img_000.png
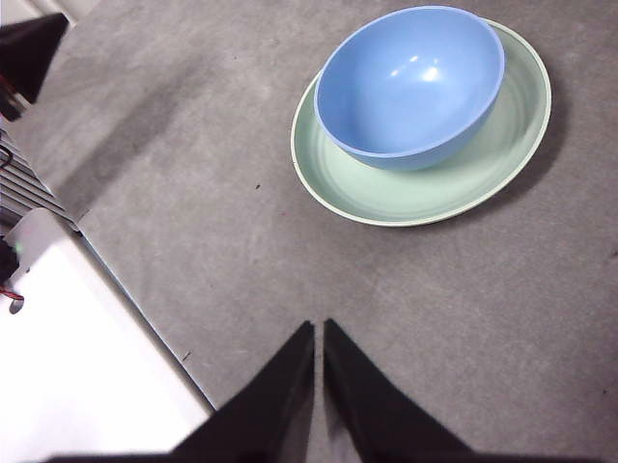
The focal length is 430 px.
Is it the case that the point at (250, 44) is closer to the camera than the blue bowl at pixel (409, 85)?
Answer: no
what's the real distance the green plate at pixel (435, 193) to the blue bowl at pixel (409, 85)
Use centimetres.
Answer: 10.4
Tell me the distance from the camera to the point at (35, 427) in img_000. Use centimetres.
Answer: 37.4
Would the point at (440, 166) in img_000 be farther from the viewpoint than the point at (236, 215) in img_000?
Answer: no
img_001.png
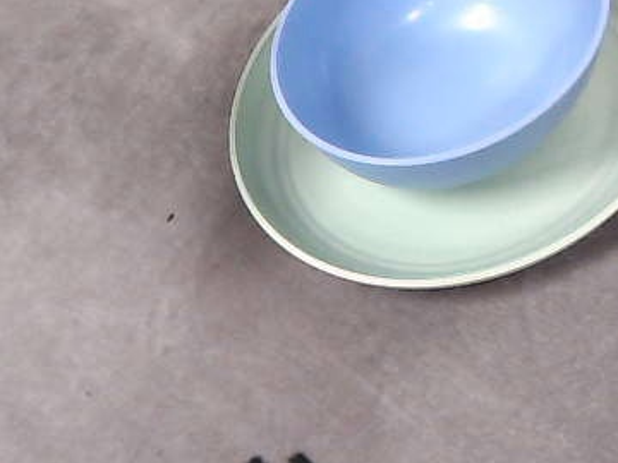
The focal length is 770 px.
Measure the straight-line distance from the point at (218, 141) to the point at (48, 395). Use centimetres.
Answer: 15.6
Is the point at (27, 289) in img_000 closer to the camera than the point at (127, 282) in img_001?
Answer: no
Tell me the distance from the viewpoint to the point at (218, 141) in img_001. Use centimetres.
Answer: 41.2
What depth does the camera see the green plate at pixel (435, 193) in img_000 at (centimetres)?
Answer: 32.4
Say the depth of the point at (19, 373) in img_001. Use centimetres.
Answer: 38.0
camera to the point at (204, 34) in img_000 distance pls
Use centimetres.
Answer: 52.8
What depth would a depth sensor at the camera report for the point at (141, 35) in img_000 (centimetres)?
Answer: 57.9
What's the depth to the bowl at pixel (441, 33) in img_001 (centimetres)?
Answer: 37.8
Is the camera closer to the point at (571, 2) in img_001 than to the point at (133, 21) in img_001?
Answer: yes
